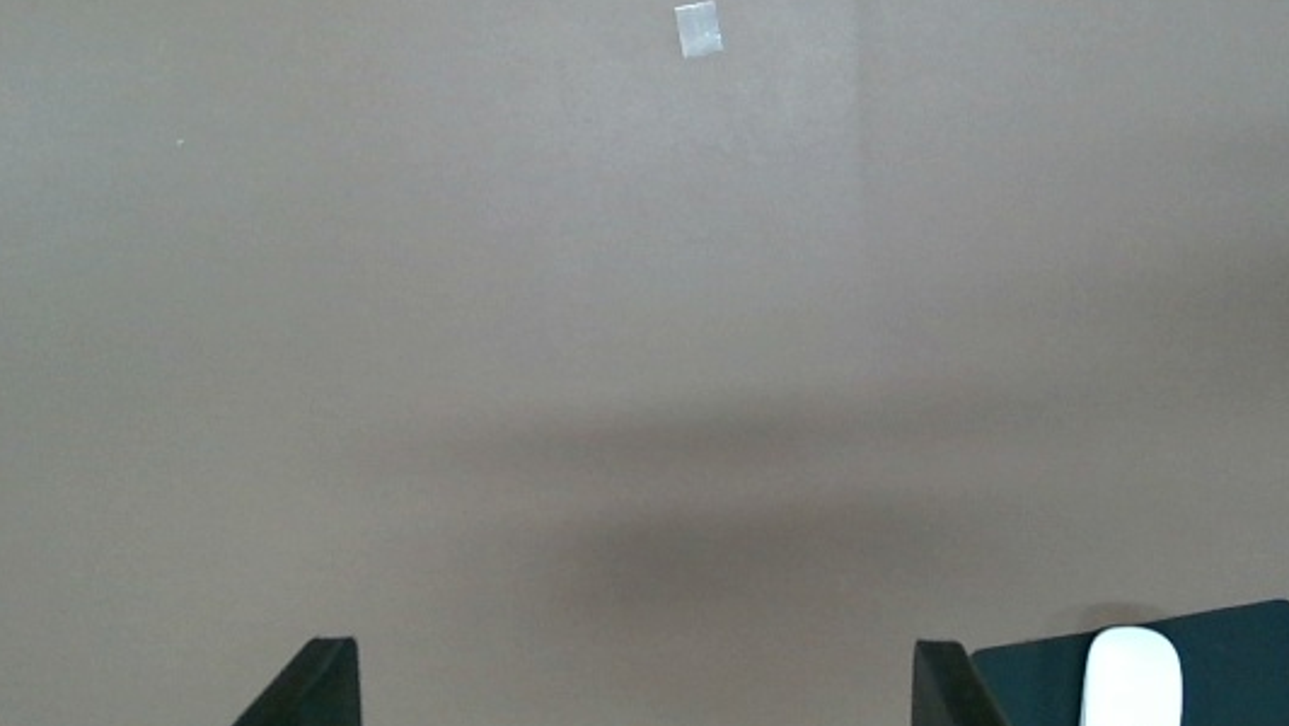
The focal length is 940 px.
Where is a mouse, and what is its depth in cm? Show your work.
Pixel: (1133, 690)
Opposite edges: (1081, 707), (1182, 716)
Apparent size = √((1182 - 1081)² + (716 - 707)²) = 101 px
Real size ≈ 6.0 cm
Distance = focal length · real size / apparent size = 940 · 6.0 / 101 = 55.8 cm
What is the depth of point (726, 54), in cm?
54.5
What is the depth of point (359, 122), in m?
0.561
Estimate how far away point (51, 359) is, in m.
0.592
